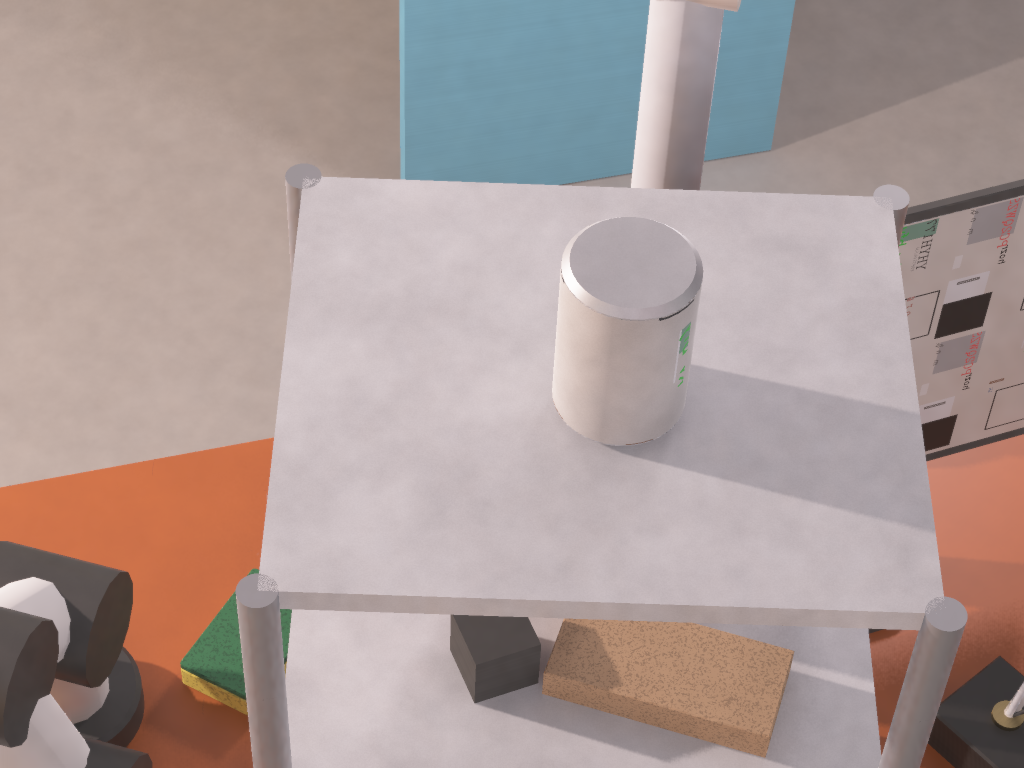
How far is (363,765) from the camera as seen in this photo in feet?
4.34

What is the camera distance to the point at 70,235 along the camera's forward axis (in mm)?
3398

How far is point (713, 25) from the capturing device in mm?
1672

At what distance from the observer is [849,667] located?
1379 millimetres

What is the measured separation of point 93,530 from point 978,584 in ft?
2.48

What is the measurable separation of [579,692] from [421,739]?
0.10 meters

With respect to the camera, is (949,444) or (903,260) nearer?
(903,260)

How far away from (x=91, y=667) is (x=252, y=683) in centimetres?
49.9

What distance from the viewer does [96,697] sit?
1761mm

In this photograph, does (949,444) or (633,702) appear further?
(949,444)

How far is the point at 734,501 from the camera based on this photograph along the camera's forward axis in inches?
47.73

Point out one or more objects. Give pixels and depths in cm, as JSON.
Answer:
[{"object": "block", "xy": [495, 654], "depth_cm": 132.7}]

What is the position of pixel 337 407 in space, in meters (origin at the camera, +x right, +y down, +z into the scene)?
(-0.096, 0.013, 1.246)

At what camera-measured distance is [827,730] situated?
1349mm

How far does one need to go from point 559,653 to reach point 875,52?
2.55 metres

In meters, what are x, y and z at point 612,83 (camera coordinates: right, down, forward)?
(0.150, -0.447, 3.366)

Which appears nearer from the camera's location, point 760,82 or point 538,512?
point 538,512

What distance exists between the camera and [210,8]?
147.65 inches
